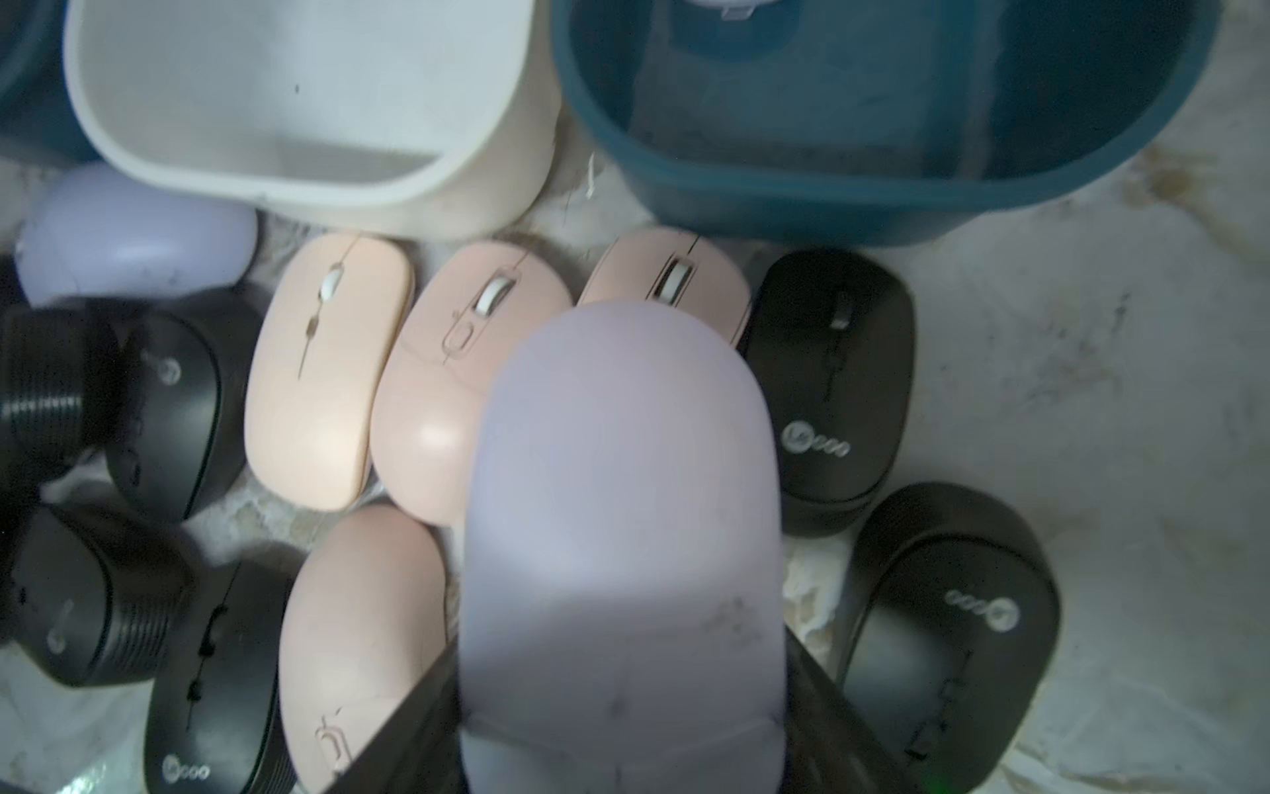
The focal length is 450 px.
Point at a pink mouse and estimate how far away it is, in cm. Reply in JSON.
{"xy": [496, 290], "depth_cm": 16.5}
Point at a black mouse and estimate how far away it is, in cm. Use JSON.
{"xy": [831, 335], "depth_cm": 15.1}
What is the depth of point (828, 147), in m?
0.174
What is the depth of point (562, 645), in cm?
6.5
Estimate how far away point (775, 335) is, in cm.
15.5
